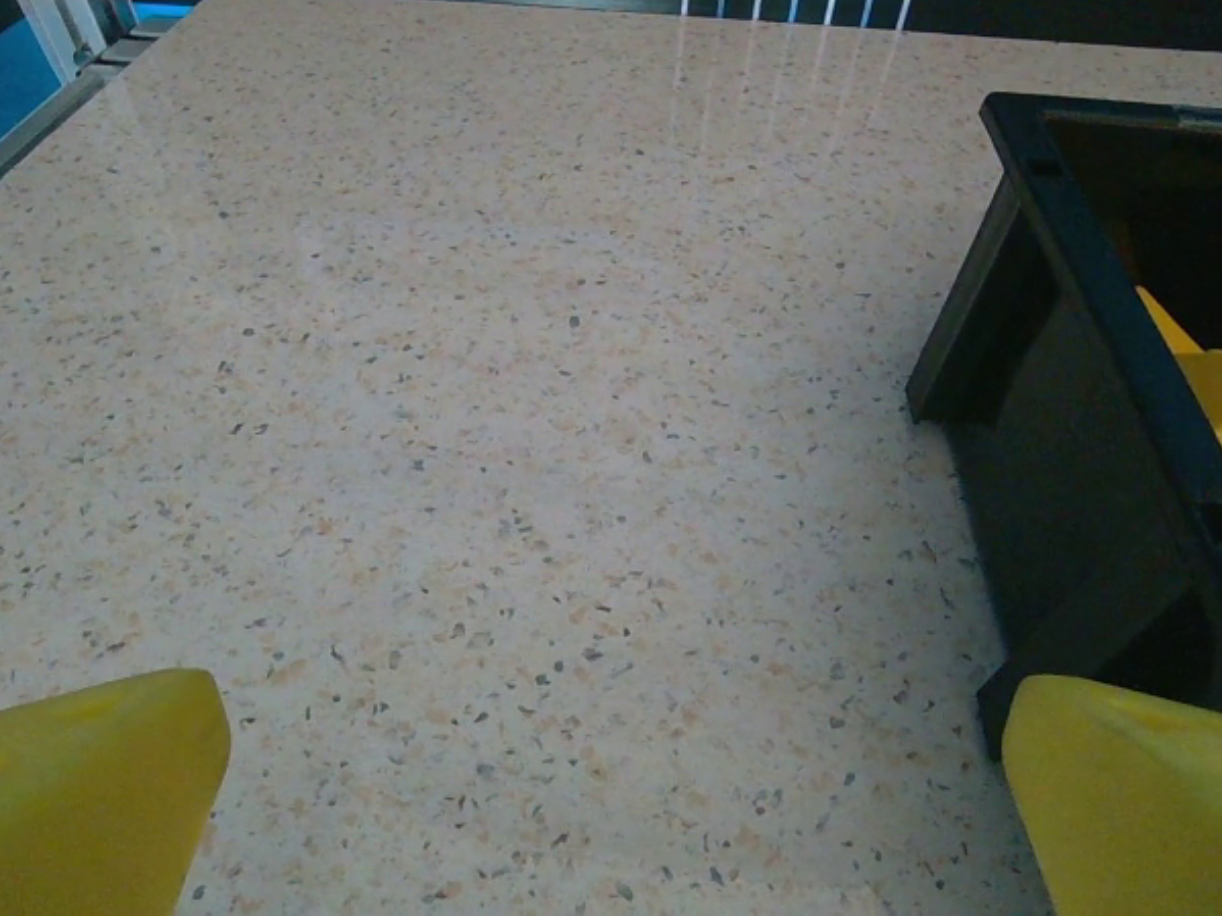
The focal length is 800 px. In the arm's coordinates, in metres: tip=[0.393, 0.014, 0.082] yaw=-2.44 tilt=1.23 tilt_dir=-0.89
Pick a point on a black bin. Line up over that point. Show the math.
Black bin: pixel (1061, 427)
Where the gripper would land: (594, 879)
Gap right in the picture ~ 0.091 m
Gap up in the picture ~ 0.069 m
Picture right, in the arm's axes = (cos(yaw), sin(yaw)) = (cos(-2.44), sin(-2.44)) = (-0.764, -0.645)
Picture up, in the arm's axes = (-sin(yaw), cos(yaw)) = (0.645, -0.764)
Move = gap right * picture right + gap up * picture up = 0.091 * (-0.764, -0.645) + 0.069 * (0.645, -0.764) = (-0.025, -0.111) m
New position = tip + move = (0.393, 0.014) + (-0.025, -0.111) = (0.368, -0.097) m
Distance to move = sqrt((-0.025)**2 + (-0.111)**2) = 0.114 m
Lined up before the move (within 0.02 m)? 0.114 >= 0.02, so no
